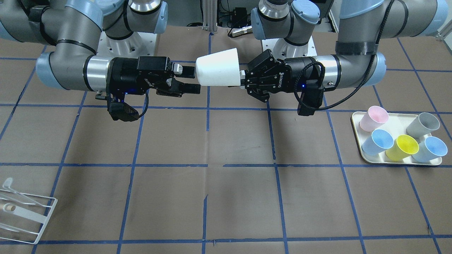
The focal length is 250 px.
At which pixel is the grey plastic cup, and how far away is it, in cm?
(422, 126), 89.2 cm
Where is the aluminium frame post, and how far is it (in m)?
(209, 7), 1.092 m
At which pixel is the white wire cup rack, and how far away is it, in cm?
(48, 211), 74.6 cm
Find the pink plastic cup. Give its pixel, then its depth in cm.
(375, 116), 93.5 cm
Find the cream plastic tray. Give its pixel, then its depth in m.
(360, 134), 0.938 m
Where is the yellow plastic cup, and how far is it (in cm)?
(405, 145), 87.3 cm
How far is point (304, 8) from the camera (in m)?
0.924
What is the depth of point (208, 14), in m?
1.125
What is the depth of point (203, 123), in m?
0.937
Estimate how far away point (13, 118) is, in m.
0.906
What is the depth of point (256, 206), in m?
0.793
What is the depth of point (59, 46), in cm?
49.6
